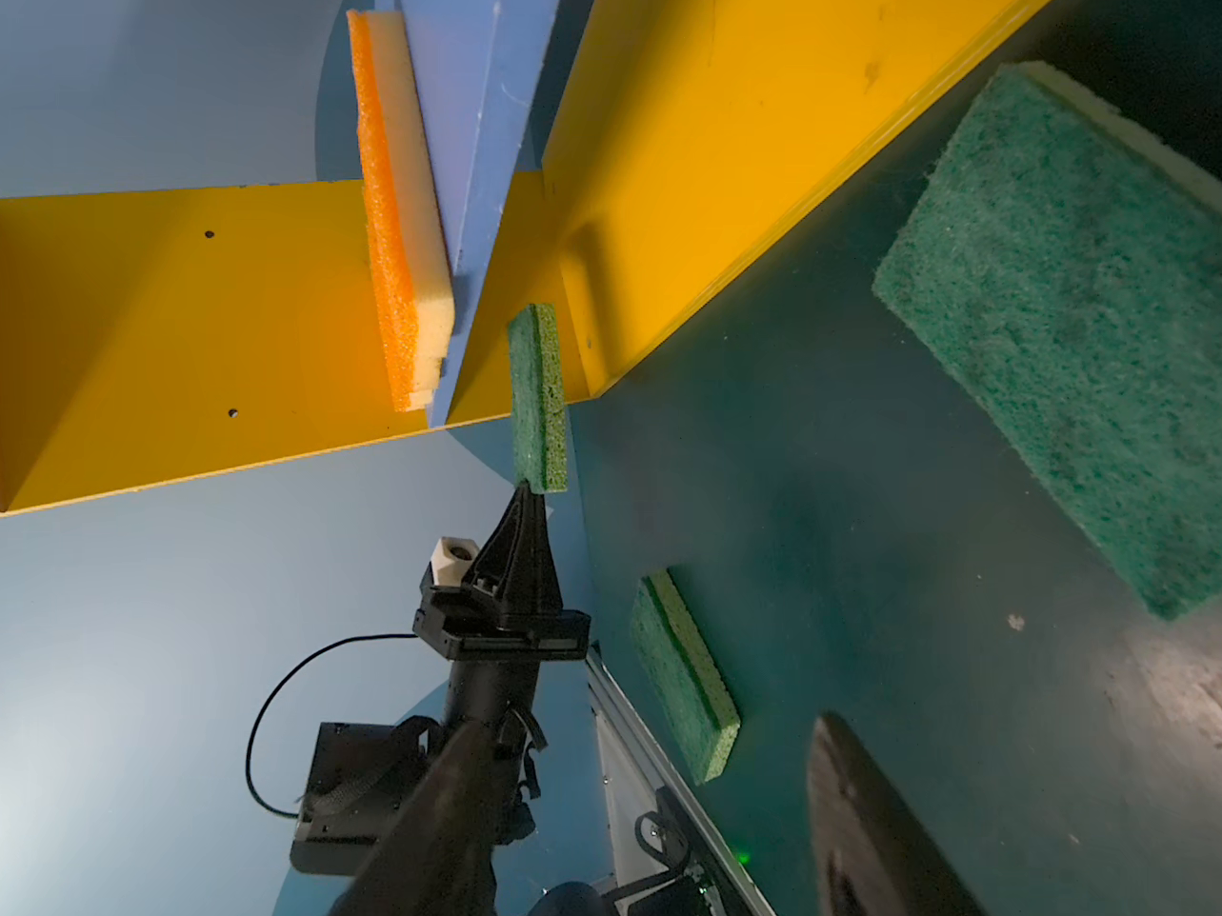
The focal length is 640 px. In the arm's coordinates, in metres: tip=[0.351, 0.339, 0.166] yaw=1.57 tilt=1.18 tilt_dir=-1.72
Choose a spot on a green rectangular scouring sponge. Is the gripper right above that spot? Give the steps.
Green rectangular scouring sponge: at (533, 344)
Where the gripper would land: (1172, 545)
Gap right in the picture ≈ -0.334 m
Gap up in the picture ≈ -0.035 m, ignoring height (the point only appears above the landing spot because of the viewpoint)
Picture right, in the arm's axes = (cos(yaw), sin(yaw)) = (cos(1.57), sin(1.57)) = (0.001, 1.000)
Picture up, in the arm's axes = (-sin(yaw), cos(yaw)) = (-1.000, 0.001)
Move = gap right × picture right + gap up × picture up = -0.334 × (0.001, 1.000) + (-0.035) × (-1.000, 0.001) = (0.035, -0.334) m
Target = tip + move = (0.351, 0.339) + (0.035, -0.334) = (0.386, 0.005) m
Distance to move = √(0.035² + (-0.334)²) = 0.336 m
Lined up (within 0.02 m)? 0.336 ≥ 0.02, so no
